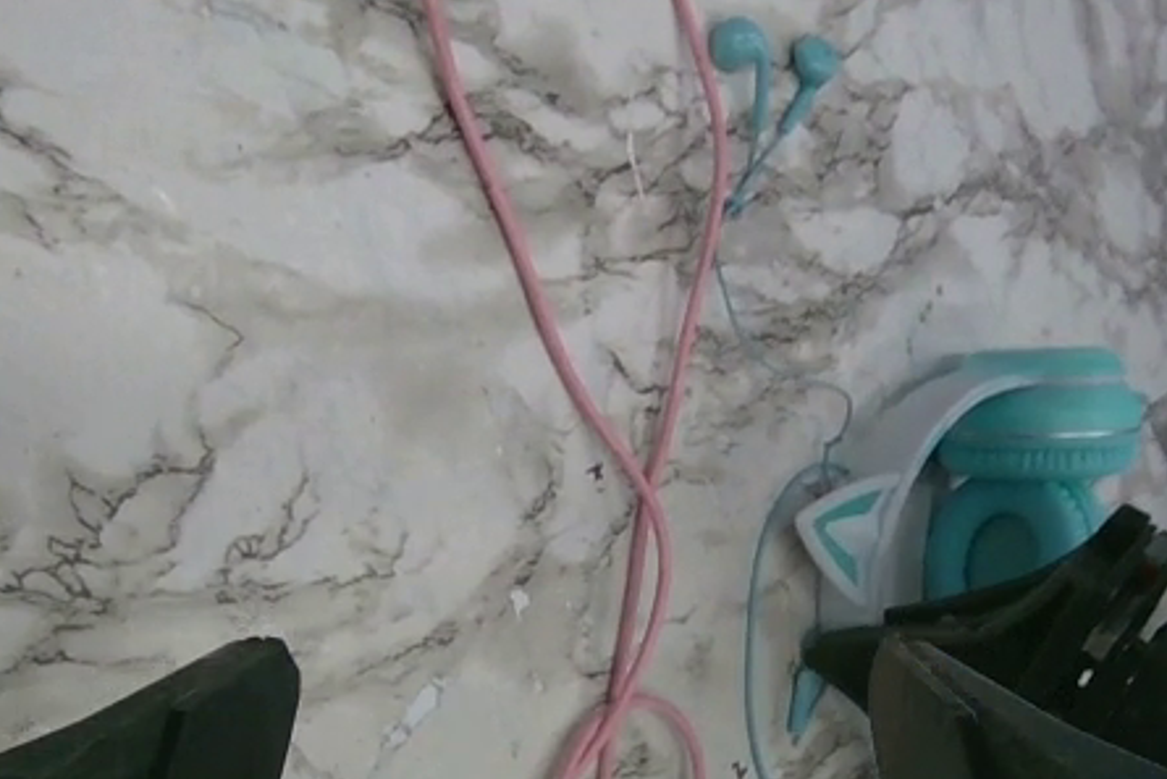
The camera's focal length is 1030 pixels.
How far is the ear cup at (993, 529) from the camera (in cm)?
43.3
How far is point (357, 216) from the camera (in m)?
0.25
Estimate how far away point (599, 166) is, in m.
0.30
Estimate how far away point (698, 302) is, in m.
0.33
